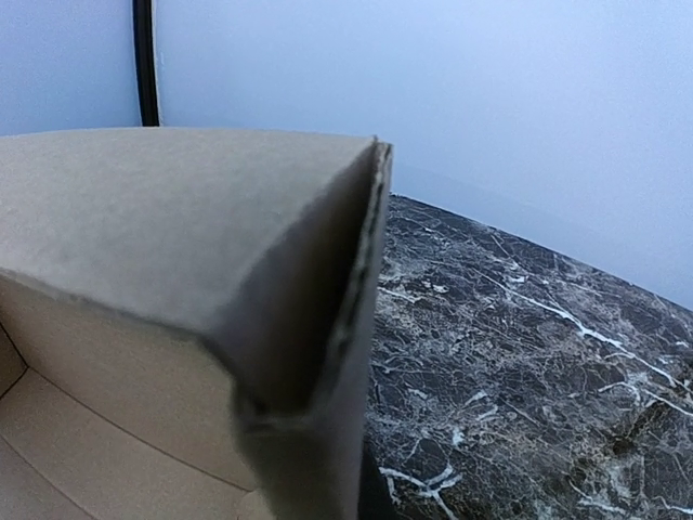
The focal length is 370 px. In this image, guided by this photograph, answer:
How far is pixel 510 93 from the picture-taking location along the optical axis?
0.409m

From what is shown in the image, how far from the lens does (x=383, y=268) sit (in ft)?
1.274

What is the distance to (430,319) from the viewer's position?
33.5cm

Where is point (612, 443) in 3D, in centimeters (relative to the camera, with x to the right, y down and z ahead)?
(23.3, 15.4, 22.7)

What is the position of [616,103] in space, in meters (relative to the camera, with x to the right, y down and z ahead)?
(0.351, -0.197, 0.344)

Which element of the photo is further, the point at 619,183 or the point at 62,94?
the point at 62,94

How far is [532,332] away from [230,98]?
1.982ft

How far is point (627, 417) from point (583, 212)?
0.956 feet

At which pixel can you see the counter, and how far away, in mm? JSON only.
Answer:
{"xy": [520, 356], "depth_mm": 303}

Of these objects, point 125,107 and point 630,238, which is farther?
point 125,107

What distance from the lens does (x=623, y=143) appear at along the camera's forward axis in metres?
0.362

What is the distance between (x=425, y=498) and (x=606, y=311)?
0.418 meters

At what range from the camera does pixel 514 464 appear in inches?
8.68

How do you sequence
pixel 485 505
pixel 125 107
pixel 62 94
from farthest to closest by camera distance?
pixel 125 107, pixel 62 94, pixel 485 505

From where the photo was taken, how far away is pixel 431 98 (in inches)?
18.21

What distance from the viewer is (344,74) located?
499mm

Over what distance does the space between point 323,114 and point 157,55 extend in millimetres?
418

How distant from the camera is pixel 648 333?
1.094ft
